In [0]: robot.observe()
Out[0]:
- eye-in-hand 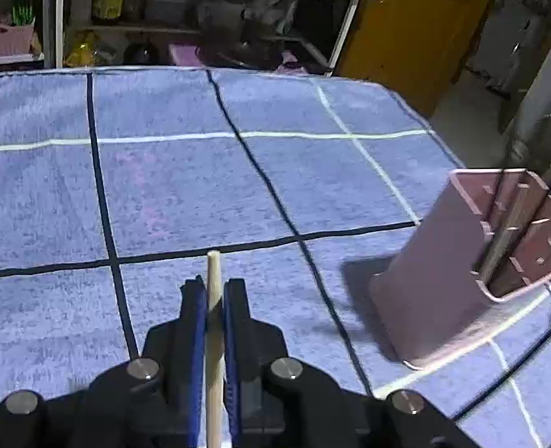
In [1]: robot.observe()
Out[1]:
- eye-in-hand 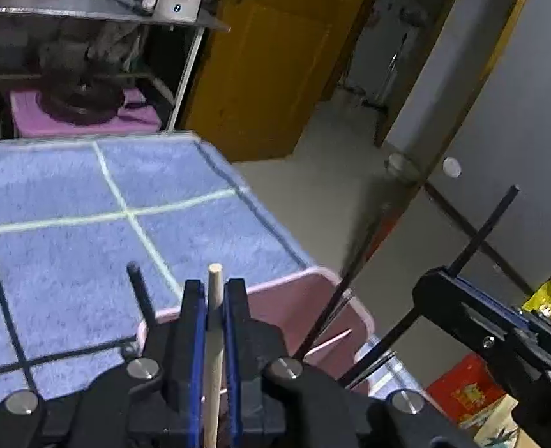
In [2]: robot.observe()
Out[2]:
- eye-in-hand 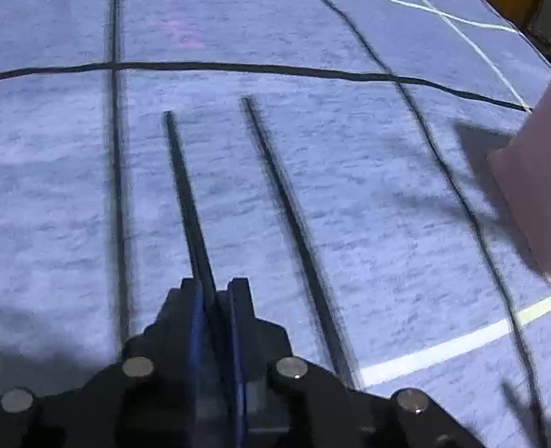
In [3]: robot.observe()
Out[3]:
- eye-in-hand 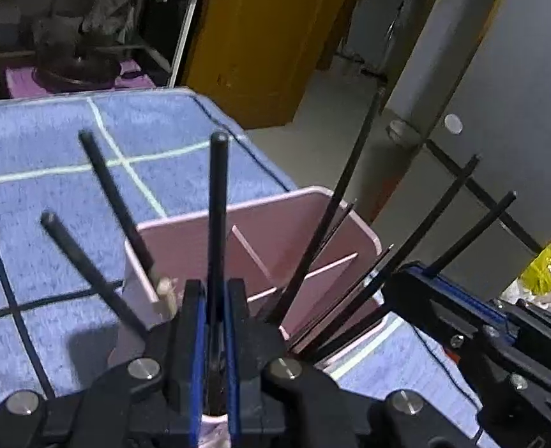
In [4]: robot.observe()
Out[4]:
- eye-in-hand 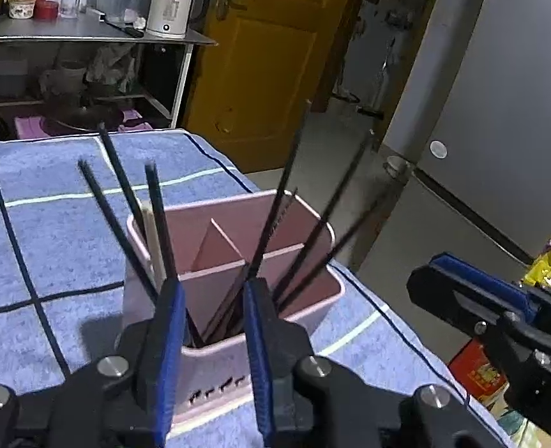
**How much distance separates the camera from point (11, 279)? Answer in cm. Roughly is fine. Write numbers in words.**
thirty centimetres

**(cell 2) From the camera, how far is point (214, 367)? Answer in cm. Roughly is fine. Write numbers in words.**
eleven centimetres

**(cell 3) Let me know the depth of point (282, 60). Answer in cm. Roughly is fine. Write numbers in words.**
one hundred seventy-nine centimetres

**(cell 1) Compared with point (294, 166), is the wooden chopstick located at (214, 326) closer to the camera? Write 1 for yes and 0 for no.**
1

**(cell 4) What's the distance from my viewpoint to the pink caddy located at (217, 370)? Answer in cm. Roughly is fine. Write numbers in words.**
twenty-five centimetres

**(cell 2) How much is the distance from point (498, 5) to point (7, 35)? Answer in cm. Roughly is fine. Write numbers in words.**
one hundred ninety-five centimetres

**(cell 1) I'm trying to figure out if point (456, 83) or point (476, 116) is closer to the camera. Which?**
point (476, 116)

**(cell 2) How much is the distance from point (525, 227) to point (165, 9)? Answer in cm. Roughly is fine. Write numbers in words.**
twenty-six centimetres

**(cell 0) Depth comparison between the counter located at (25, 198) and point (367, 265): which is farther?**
point (367, 265)

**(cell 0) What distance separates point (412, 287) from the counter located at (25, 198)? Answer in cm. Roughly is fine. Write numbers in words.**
thirty-four centimetres

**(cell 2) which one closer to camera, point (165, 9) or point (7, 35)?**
point (7, 35)

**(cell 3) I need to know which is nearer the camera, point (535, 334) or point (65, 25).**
point (535, 334)

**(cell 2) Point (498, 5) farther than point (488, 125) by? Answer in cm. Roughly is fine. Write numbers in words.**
one hundred seventeen centimetres

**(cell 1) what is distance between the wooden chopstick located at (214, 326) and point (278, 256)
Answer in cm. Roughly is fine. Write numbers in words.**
thirty-six centimetres

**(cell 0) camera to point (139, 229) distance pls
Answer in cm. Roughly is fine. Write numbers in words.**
thirty-two centimetres

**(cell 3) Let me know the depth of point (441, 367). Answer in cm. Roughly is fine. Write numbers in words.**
thirty-seven centimetres

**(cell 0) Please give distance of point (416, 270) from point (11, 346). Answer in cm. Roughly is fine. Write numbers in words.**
thirty centimetres

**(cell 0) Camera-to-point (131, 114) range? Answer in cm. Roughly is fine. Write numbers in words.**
forty-one centimetres

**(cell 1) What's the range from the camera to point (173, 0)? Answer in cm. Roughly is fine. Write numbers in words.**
one hundred six centimetres

